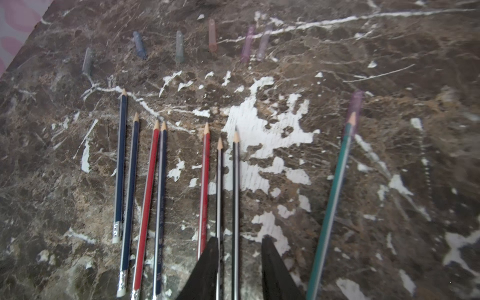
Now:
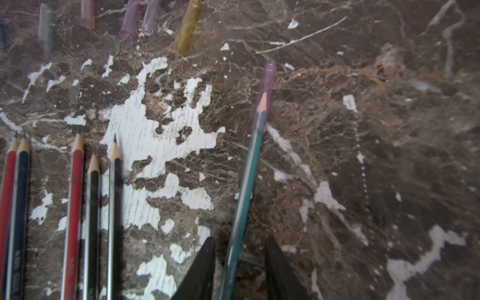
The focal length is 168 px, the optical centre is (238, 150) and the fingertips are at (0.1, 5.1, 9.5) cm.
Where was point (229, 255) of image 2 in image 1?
[326, 217]
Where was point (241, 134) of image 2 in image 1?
[332, 136]
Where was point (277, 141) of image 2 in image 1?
[360, 143]
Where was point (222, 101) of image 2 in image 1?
[317, 112]
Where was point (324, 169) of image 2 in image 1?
[396, 166]
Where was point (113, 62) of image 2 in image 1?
[230, 76]
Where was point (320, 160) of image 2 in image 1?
[394, 160]
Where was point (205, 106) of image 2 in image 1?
[303, 114]
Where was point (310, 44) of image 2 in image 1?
[385, 80]
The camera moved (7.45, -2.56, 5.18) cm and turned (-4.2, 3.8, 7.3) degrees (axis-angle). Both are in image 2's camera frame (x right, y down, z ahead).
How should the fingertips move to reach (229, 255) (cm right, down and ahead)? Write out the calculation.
Same point in image 1: (326, 217)
Lens distortion: small
Without the rotation = (326, 217) rotated by (4.2, -3.8, -7.3) degrees = (317, 191)
Parallax in x = 317 - 229 = 88 px
Pixels from centre = 317 - 238 = 79 px
Depth = (focal length · move right - pixels from centre · move ahead) / parallax = (168 · 7.45 - 79 · 5.18) / 88 = (1251.6 - 409.22) / 88 = 842.38 / 88 = 9.6 cm
Right of the camera ≈ -0.5 cm
Down from the camera ≈ 5.5 cm
Offset = (right, down, depth) - fingertips = (-0.5, 5.5, 9.6) - (0.1, 5.1, 9.5) = (-0.6, 0.4, 0.1) cm
If I closed now, would that point be between the fingertips? yes
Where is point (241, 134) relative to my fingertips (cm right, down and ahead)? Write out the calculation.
Same point in image 1: (332, 136)
Lens distortion: small
Without the rotation = (332, 136) rotated by (4.2, -3.8, -7.3) degrees = (316, 113)
Parallax in x = 316 - 241 = 75 px
Pixels from centre = 316 - 238 = 78 px
Depth = (focal length · move right - pixels from centre · move ahead) / parallax = (168 · 7.45 - 78 · 5.18) / 75 = (1251.6 - 404.04) / 75 = 847.56 / 75 = 11.3 cm
Right of the camera = (x - centre x) · depth / focal length = (241 - 238) · 11.3 / 168 = 0.2 cm
Down from the camera = (y - centre y) · depth / focal length = (134 - 150) · 11.3 / 168 = -1.1 cm
Offset = (right, down, depth) - fingertips = (0.2, -1.1, 11.3) - (0.1, 5.1, 9.5) = (0.1, -6.2, 1.8) cm
If I closed now, would that point be between the fingertips? no
